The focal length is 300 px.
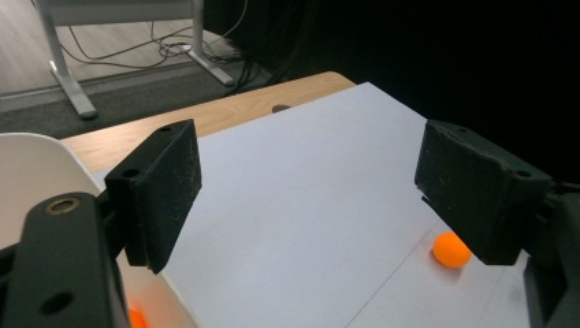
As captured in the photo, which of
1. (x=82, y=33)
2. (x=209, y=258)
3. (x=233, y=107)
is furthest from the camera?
(x=82, y=33)

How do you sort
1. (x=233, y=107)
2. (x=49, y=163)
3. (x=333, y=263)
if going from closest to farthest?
1. (x=49, y=163)
2. (x=333, y=263)
3. (x=233, y=107)

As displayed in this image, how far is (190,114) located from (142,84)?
4.774 feet

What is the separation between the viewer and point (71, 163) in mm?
173

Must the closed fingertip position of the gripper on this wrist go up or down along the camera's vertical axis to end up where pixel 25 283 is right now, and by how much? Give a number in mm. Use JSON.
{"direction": "down", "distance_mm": 24}

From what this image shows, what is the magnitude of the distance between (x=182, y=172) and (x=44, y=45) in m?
2.352

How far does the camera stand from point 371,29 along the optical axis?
144.8 cm

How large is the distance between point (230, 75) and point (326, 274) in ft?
6.262

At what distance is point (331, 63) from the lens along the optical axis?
167.9 centimetres

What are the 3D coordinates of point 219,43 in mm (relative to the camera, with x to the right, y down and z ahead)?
(-565, -977, 2382)

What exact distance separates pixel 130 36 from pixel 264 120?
7.109 ft

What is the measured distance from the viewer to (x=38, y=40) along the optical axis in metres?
1.828

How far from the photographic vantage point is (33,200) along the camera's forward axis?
19.7 centimetres

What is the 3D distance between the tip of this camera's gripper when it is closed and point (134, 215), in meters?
0.058

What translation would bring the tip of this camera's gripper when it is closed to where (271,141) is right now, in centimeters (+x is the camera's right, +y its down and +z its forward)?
(-3.3, -3.1, 35.3)

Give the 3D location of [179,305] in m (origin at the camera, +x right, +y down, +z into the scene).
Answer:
(-0.049, 0.064, 0.133)

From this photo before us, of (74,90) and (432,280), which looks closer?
(432,280)

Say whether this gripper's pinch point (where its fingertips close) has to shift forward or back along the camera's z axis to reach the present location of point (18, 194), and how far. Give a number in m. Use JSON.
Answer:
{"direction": "forward", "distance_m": 0.083}

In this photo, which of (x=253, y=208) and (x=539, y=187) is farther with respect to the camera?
(x=253, y=208)

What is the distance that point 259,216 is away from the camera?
1.152 feet

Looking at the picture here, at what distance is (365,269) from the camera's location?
33.0cm

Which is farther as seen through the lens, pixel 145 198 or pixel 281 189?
pixel 281 189

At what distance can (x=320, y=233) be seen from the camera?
0.352 meters

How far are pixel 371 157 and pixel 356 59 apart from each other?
1216 millimetres

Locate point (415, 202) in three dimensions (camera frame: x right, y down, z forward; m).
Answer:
(0.182, 0.056, 0.429)

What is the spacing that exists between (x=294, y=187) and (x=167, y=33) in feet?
7.810

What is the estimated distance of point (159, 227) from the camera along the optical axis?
3.05 inches
